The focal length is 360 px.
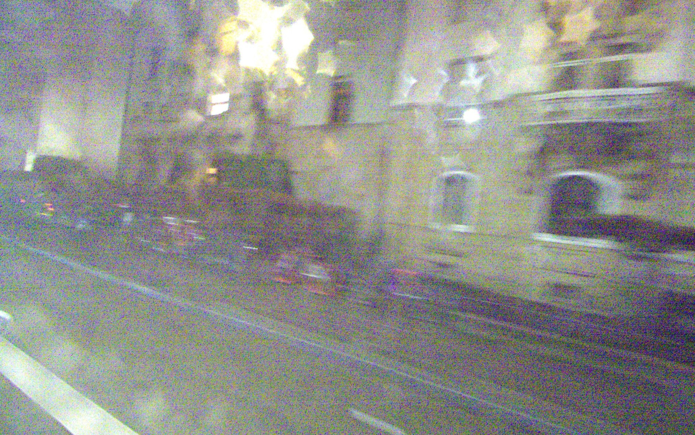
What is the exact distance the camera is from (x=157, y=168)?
20.6 m

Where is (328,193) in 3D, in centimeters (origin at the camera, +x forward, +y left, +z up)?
(1492, 86, 136)

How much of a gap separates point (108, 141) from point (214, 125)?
18.2 metres

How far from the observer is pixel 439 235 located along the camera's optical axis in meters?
12.2

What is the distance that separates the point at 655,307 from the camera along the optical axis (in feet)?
25.3

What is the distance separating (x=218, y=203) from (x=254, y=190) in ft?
4.51

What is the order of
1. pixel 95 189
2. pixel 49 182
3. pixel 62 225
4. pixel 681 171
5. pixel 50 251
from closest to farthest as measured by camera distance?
pixel 50 251 < pixel 681 171 < pixel 95 189 < pixel 62 225 < pixel 49 182

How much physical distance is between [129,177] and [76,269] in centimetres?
1425

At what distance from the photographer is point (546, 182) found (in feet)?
34.4

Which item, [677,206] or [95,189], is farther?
[95,189]

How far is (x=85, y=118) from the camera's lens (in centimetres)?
3328

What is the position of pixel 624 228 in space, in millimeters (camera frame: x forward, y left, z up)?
(6205, -4777, -22)

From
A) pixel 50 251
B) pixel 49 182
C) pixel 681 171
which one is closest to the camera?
pixel 50 251

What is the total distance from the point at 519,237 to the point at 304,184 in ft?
28.6

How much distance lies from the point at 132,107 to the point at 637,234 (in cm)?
2715

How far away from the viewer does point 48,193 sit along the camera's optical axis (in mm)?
15121

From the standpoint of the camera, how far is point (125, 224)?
41.1 ft

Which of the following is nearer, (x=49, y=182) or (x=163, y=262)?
(x=163, y=262)

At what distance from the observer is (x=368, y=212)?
44.8 ft

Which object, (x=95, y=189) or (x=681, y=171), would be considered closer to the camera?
(x=681, y=171)

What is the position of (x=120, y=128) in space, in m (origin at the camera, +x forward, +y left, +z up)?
(28.80, 18.45, 7.62)

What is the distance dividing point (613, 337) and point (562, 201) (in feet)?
35.1

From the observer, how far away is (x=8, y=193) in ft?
58.4
